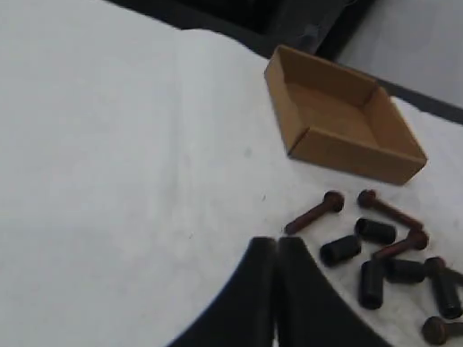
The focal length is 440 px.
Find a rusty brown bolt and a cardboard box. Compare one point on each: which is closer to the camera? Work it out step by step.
Rusty brown bolt: at (333, 200), depth ≈ 38.6 cm
Cardboard box: at (341, 122), depth ≈ 53.1 cm
Depths: 38.6 < 53.1
Closer to the camera: rusty brown bolt
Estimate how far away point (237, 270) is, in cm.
9.7
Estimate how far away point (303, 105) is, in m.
0.516
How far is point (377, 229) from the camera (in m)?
0.380
